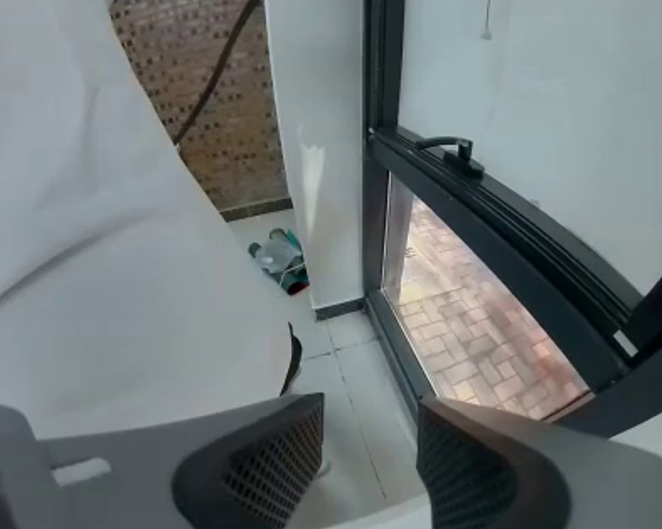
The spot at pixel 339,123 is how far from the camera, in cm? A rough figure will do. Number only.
70

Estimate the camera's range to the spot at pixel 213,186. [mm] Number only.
1843

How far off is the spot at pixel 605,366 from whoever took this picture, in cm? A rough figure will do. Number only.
17

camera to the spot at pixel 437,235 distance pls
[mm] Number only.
1791

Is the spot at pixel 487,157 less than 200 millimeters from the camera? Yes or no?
No

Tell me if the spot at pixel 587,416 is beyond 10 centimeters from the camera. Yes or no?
Yes

